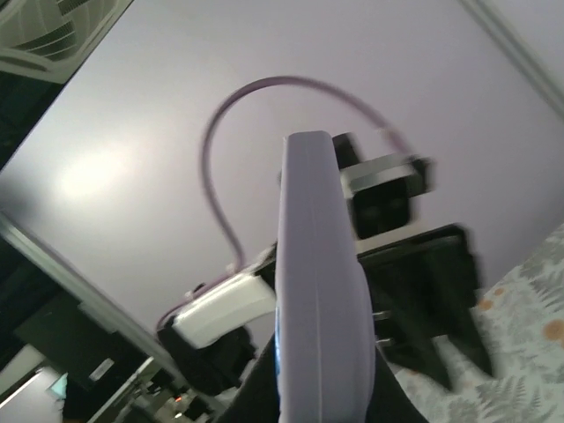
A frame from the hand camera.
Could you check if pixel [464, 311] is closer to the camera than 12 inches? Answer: Yes.
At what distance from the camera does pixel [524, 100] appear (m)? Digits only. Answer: 0.753
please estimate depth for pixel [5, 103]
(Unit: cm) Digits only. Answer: 254.8
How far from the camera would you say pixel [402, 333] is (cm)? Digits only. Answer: 22.5
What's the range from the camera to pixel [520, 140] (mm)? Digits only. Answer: 766
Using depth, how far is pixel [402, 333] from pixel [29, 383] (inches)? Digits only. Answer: 167.4
